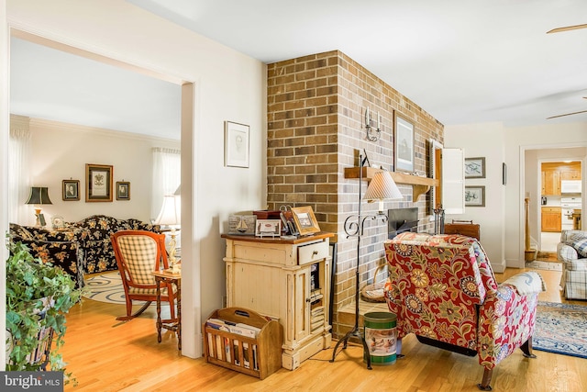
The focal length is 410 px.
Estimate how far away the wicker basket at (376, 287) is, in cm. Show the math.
Endpoints: (381, 264), (380, 302)
Real size ≈ 35.1 cm
Size in pixels = √((381 - 380)² + (302 - 264)²) = 38 px
Distance from the camera = focal length × real size / size in pixels = 410 × 35.1 / 38 = 378.7 cm
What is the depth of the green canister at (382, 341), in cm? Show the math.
Endpoints: (379, 311), (379, 365)
Real size ≈ 37.6 cm
Size in pixels = 365 - 311 = 54 px
Distance from the camera = focal length × real size / size in pixels = 410 × 37.6 / 54 = 285.5 cm
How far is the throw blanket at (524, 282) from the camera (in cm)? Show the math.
Endpoints: (502, 283), (544, 282)
Real size ≈ 29.0 cm
Size in pixels = √((544 - 502)² + (283 - 282)²) = 42 px
Distance from the camera = focal length × real size / size in pixels = 410 × 29.0 / 42 = 283.1 cm
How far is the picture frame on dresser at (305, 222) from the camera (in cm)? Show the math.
Endpoints: (300, 206), (310, 235)
Real size ≈ 22.8 cm
Size in pixels = √((310 - 300)² + (235 - 206)²) = 31 px
Distance from the camera = focal length × real size / size in pixels = 410 × 22.8 / 31 = 301.5 cm
